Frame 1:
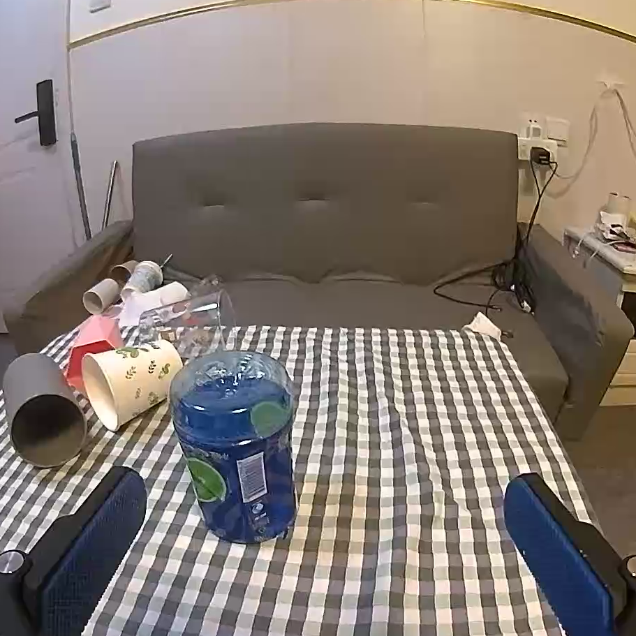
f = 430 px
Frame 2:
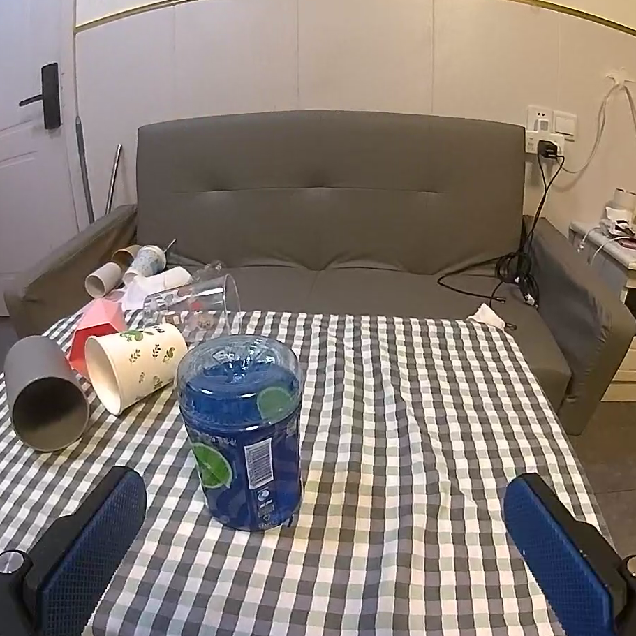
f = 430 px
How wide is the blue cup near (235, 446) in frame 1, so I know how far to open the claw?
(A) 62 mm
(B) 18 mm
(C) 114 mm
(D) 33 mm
A

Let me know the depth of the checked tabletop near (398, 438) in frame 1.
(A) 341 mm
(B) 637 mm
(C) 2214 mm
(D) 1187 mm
A

